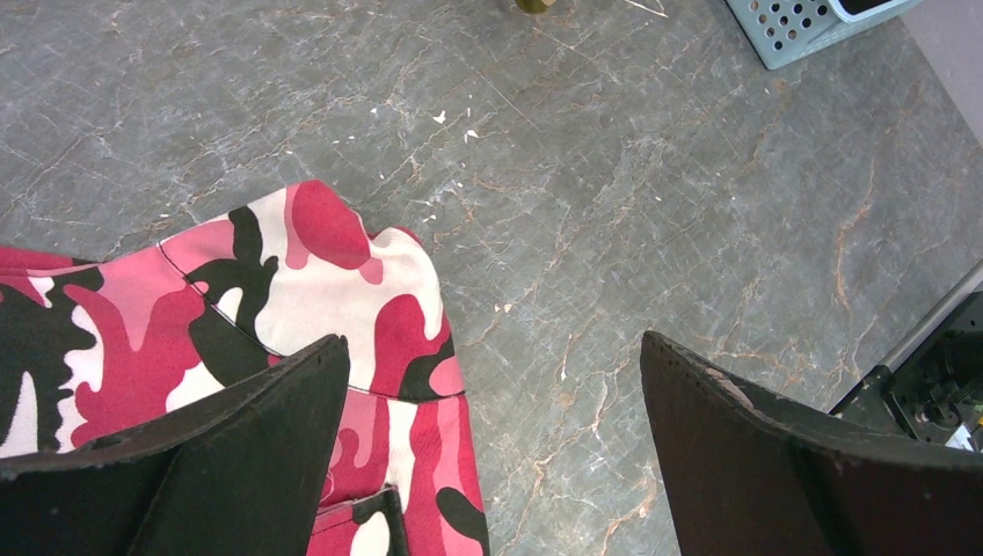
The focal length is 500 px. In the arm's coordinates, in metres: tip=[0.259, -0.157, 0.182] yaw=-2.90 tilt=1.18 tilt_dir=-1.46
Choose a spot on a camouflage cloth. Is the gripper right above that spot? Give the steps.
Camouflage cloth: pixel (138, 330)
Spot straight below the gripper: (419, 379)
Offset right in the image ≈ -0.135 m
Offset up in the image ≈ 0.020 m
Image right, in the arm's axes = (cos(yaw), sin(yaw)) = (cos(-2.90), sin(-2.90)) = (-0.971, -0.239)
Image up, in the arm's axes = (-sin(yaw), cos(yaw)) = (0.239, -0.971)
Move = offset right * image right + offset up * image up = -0.135 * (-0.971, -0.239) + 0.020 * (0.239, -0.971) = (0.136, 0.013) m
Target = tip + move = (0.259, -0.157) + (0.136, 0.013) = (0.395, -0.144) m
Length of the move = sqrt(0.136^2 + 0.013^2) = 0.137 m
Lined up (within 0.02 m)? 0.137 >= 0.02, so no
